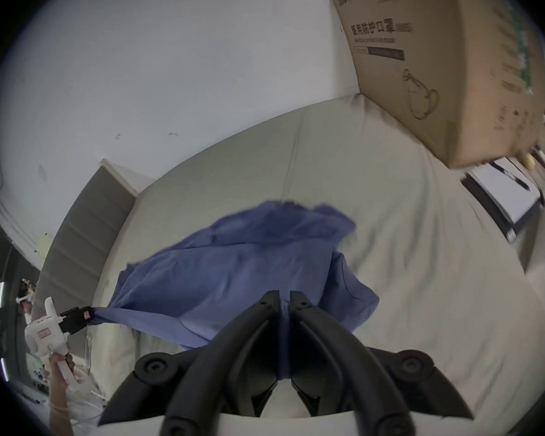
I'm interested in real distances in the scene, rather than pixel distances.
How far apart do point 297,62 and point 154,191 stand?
0.930 metres

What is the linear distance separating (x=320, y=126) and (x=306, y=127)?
51 mm

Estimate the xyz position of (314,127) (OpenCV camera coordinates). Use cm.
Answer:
(13.4, -29.2, 52.1)

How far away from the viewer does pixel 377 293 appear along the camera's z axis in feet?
0.657

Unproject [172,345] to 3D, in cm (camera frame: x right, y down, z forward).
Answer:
(-21.1, 26.1, 27.0)

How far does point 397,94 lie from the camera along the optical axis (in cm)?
33.9

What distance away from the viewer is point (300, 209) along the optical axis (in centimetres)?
33.6

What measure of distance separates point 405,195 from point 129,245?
94.9 centimetres

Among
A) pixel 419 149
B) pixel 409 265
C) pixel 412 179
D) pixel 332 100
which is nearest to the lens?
pixel 409 265

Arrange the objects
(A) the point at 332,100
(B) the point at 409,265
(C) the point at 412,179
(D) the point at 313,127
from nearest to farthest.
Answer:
1. (B) the point at 409,265
2. (C) the point at 412,179
3. (D) the point at 313,127
4. (A) the point at 332,100

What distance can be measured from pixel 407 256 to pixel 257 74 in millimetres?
805

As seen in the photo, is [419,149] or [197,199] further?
[197,199]

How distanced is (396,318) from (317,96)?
83.7 centimetres

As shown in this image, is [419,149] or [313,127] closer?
[419,149]

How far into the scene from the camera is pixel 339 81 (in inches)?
23.43

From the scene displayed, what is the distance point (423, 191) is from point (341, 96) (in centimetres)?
63.6

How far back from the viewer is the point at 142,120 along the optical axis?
0.693m

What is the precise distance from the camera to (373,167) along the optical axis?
1.084ft

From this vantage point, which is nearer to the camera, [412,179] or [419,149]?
[412,179]

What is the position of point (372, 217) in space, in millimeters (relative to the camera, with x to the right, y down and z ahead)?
(166, -2, 269)

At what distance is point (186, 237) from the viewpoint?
1.466ft

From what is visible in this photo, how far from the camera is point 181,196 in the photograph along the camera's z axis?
614 millimetres

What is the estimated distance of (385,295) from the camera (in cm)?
19.3
